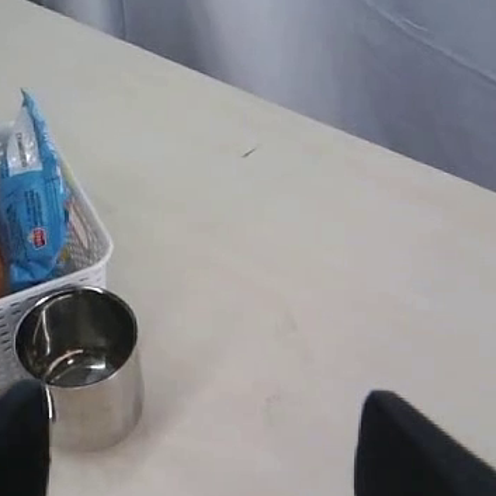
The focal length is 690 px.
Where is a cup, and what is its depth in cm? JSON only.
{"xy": [76, 339], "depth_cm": 40.9}
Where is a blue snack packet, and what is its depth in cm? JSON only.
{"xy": [33, 190], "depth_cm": 40.0}
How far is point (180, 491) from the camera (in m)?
0.398
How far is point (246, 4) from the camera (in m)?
0.916
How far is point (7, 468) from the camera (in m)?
0.097
